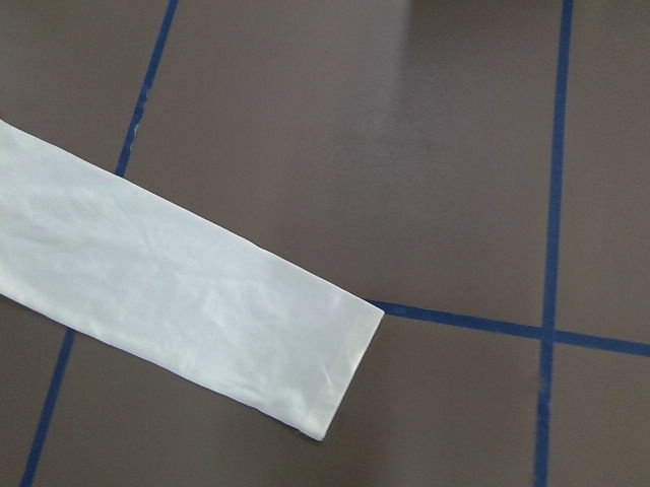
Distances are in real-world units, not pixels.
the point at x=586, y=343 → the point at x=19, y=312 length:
48.8 cm
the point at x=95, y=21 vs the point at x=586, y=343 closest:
the point at x=586, y=343
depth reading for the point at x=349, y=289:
40.4 cm
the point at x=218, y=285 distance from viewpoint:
41.4 cm
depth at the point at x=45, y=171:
45.8 cm
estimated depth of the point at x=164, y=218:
43.5 cm
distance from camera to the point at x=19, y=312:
42.3 cm
